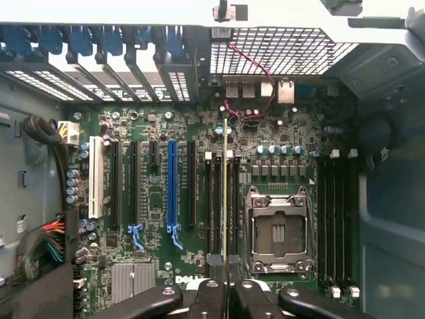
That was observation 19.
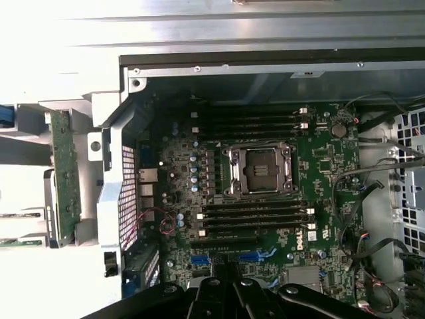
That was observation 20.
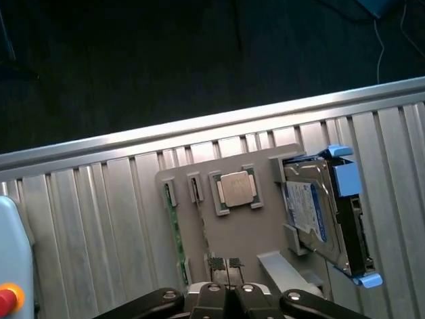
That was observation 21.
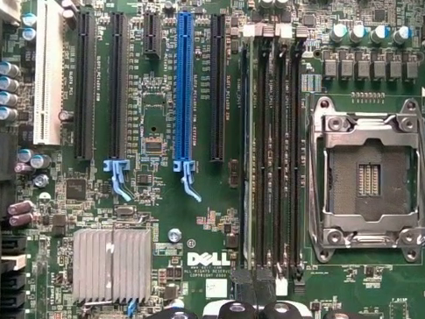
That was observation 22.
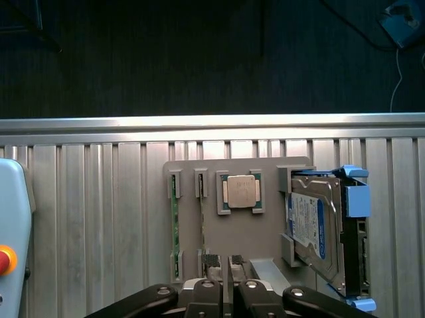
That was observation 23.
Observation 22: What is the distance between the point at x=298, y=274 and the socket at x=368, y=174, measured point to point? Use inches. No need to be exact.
3 in
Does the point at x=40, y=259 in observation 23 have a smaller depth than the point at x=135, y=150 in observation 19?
no
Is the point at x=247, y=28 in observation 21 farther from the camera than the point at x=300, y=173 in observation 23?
yes
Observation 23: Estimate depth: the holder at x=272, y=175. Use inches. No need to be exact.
14 in
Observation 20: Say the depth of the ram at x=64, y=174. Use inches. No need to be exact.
12 in
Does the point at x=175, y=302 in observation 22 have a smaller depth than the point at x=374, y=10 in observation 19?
no
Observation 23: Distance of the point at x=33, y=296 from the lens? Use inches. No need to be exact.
14 in
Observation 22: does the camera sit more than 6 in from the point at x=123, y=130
yes
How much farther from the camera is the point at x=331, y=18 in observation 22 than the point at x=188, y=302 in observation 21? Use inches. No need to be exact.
4 in
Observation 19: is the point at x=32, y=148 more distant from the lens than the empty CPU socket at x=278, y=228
no
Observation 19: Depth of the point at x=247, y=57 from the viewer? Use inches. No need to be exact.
8 in
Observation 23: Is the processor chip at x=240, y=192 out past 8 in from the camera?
yes
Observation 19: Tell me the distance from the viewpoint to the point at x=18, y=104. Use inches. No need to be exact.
9 in
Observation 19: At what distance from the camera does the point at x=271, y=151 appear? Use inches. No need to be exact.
11 in
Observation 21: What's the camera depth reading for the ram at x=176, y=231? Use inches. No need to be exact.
14 in
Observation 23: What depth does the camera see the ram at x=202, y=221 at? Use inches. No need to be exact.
14 in
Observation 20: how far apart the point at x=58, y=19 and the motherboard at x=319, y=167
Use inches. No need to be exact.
17 in
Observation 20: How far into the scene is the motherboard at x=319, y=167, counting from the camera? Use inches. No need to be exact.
14 in
